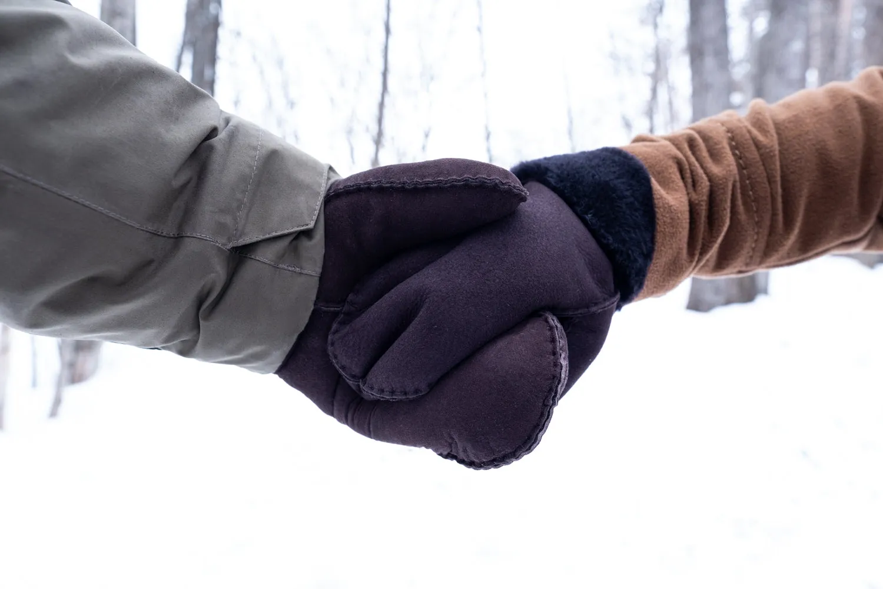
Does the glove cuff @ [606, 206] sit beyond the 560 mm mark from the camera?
nope
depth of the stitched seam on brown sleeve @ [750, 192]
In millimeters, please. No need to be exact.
438 mm
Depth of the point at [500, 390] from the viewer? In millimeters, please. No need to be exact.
329 mm
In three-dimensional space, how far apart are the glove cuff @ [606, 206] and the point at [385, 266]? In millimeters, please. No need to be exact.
166 mm
